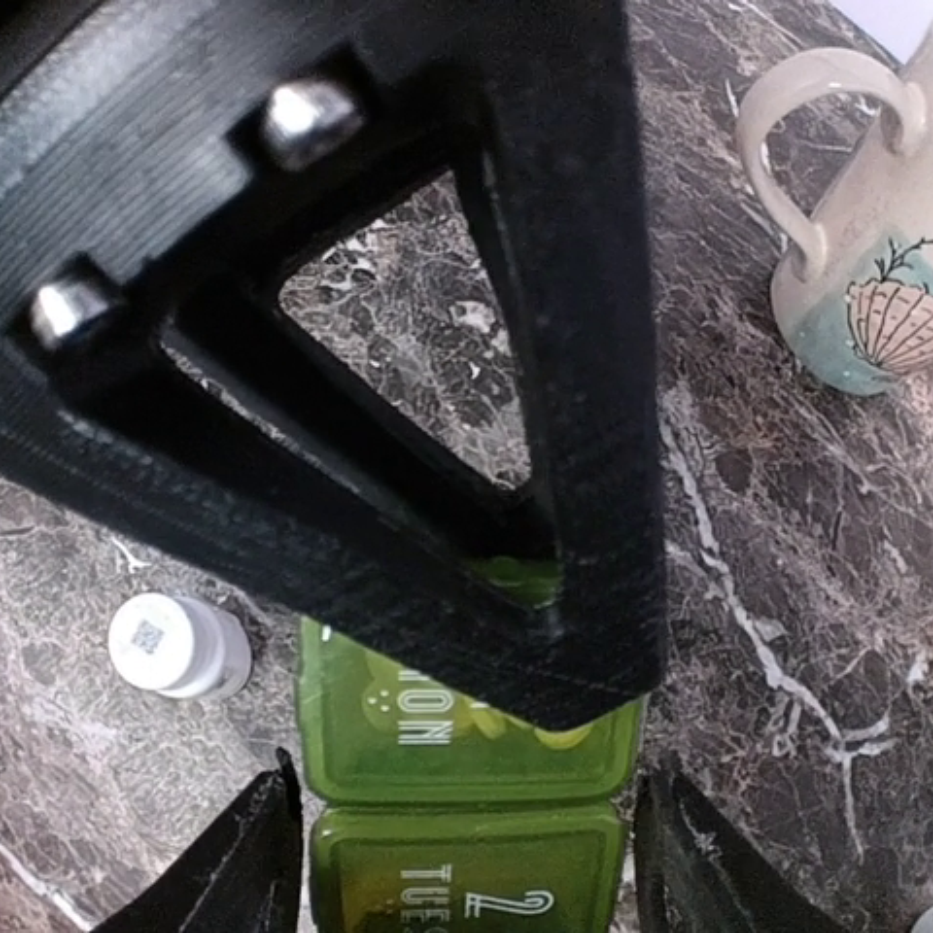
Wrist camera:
Input: How much lateral travel brings the tool tip in line with the lid at 537,869? Roughly is fine.
Output: 9 mm right
Input: Give the depth of the lid at 537,869 relative to the camera. Roughly is fine.
Output: 74 mm
